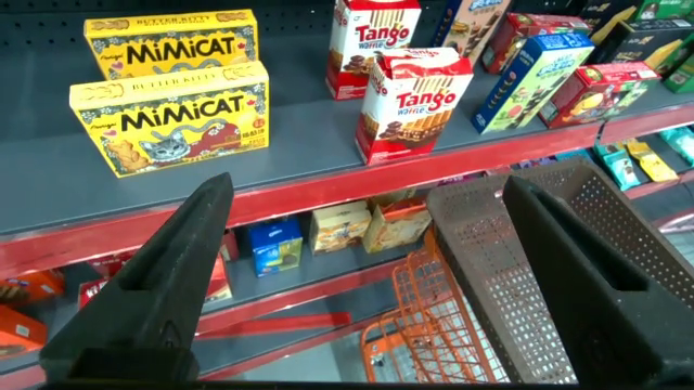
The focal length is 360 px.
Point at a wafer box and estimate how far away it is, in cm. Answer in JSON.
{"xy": [420, 76], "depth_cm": 36.2}
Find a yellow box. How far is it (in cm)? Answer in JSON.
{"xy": [163, 43], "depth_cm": 39.1}
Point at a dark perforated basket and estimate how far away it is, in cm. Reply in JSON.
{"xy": [478, 238], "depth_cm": 60.2}
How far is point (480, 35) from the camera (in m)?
0.561
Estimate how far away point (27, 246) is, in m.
0.344
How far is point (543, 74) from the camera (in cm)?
44.6
